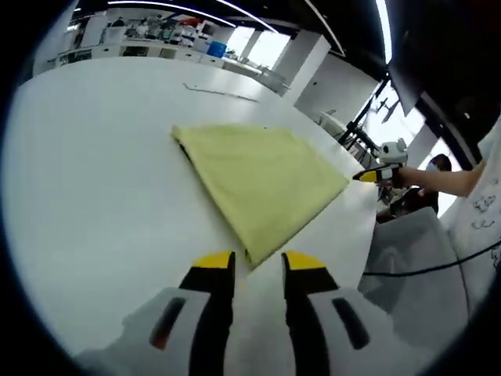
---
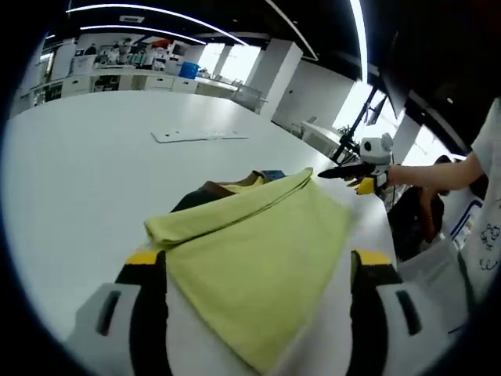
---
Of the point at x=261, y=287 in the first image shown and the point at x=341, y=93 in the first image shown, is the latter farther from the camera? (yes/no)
Yes
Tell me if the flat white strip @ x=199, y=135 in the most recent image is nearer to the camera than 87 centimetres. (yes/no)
Yes
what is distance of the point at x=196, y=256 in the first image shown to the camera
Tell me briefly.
It's about 12.4 centimetres away.
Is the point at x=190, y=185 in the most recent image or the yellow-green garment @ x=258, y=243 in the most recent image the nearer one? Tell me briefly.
The yellow-green garment @ x=258, y=243 in the most recent image is nearer.
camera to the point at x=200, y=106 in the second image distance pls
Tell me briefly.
Its depth is about 64.3 centimetres.
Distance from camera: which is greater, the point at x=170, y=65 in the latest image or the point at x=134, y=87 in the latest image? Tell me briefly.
I'd go with the point at x=170, y=65 in the latest image.
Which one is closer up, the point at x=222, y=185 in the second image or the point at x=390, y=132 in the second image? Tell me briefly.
The point at x=222, y=185 in the second image, I think.
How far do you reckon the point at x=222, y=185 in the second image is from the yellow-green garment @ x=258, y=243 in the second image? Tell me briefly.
I'd say 10.7 centimetres.
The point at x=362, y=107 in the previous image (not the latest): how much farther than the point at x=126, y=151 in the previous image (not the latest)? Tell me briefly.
About 355.1 centimetres further away.
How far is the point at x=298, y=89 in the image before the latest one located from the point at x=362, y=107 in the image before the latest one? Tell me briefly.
Somewhere around 199.0 centimetres.
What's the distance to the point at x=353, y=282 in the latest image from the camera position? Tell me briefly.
Its depth is about 7.9 centimetres.
